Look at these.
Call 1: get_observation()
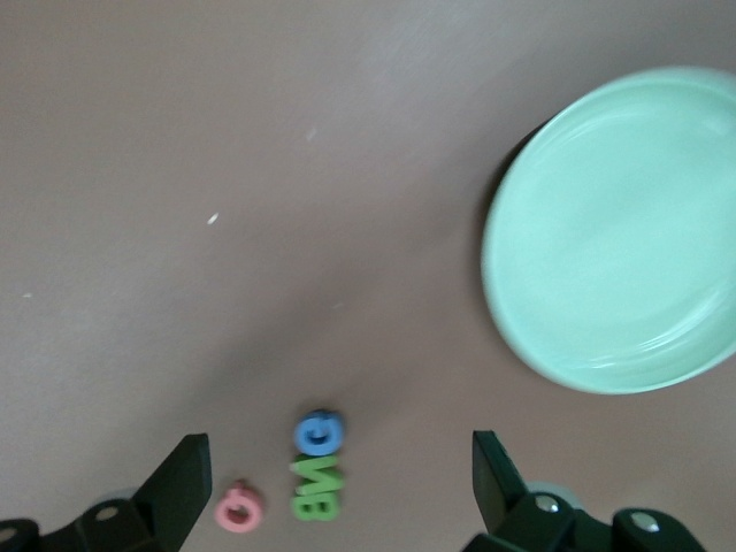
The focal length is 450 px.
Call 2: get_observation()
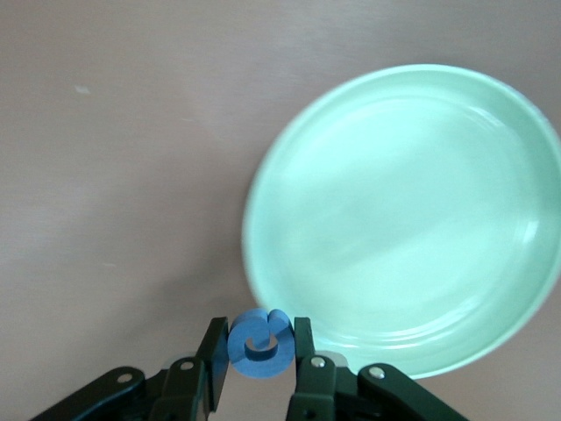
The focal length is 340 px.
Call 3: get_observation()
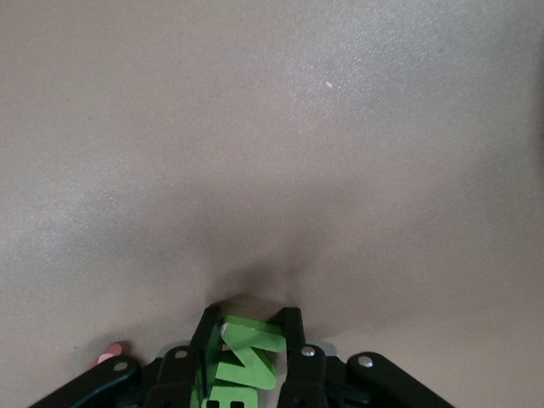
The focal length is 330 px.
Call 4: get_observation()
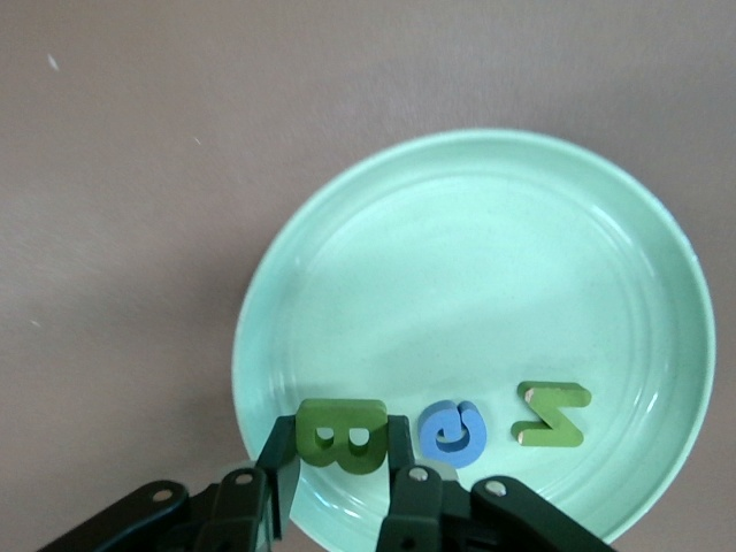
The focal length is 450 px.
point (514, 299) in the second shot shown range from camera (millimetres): 224
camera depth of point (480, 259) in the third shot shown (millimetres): 150
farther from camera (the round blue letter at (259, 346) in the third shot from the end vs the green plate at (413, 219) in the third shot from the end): green plate
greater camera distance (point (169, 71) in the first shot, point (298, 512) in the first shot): point (298, 512) in the first shot
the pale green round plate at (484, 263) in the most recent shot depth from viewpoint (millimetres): 195
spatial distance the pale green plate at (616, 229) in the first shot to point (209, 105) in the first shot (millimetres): 269
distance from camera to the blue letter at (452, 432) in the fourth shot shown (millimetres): 204
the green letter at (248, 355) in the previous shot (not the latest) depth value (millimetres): 150
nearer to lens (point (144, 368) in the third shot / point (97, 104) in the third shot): point (144, 368) in the third shot
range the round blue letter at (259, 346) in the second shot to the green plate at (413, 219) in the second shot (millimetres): 133
